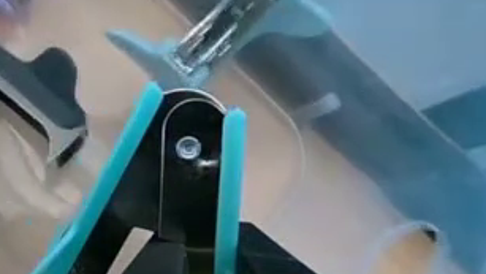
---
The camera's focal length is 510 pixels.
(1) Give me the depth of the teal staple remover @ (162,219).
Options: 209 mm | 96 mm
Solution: 96 mm
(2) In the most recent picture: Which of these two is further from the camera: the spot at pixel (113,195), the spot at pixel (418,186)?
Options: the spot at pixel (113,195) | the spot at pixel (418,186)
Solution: the spot at pixel (418,186)
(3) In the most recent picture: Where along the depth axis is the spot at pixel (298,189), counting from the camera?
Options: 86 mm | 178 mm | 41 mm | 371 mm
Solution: 178 mm
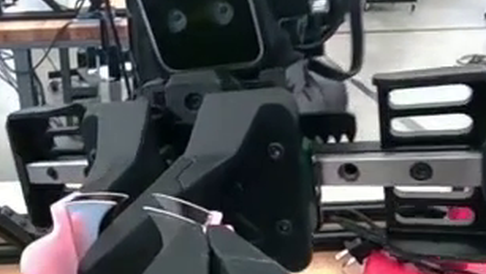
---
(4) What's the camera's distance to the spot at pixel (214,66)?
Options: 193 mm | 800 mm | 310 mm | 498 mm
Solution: 193 mm
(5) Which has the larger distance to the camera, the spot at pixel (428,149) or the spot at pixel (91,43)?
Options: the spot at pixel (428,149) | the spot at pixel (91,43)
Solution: the spot at pixel (91,43)
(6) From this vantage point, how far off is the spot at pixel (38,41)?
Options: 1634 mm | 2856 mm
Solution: 1634 mm
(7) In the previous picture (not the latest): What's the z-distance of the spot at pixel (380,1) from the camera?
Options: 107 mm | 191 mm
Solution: 191 mm
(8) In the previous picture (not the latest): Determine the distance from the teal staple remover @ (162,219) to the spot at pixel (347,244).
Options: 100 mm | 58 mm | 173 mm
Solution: 100 mm
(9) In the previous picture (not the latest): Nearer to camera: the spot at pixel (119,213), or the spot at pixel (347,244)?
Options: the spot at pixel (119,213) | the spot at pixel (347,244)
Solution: the spot at pixel (119,213)
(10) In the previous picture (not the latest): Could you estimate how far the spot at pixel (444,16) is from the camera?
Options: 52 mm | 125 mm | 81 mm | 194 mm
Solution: 194 mm
